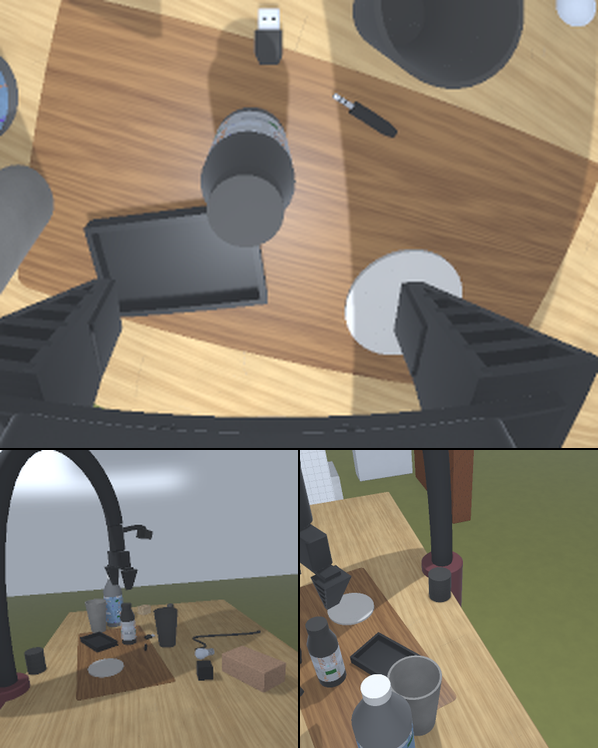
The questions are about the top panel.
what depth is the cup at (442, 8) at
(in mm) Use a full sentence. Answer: The cup at (442, 8) appears at a camera distance of 251 mm.
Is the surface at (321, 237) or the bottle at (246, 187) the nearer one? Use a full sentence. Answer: Out of the surface at (321, 237) and the bottle at (246, 187), closest to the camera is the bottle at (246, 187).
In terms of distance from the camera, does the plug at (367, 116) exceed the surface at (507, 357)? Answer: yes
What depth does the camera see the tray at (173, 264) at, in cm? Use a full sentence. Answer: In this image, the depth of the tray at (173, 264) is roughly 32.5 cm.
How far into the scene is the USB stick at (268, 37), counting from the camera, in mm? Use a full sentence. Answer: The USB stick at (268, 37) sits 267 mm from the camera.
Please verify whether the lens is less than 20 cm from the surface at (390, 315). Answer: no
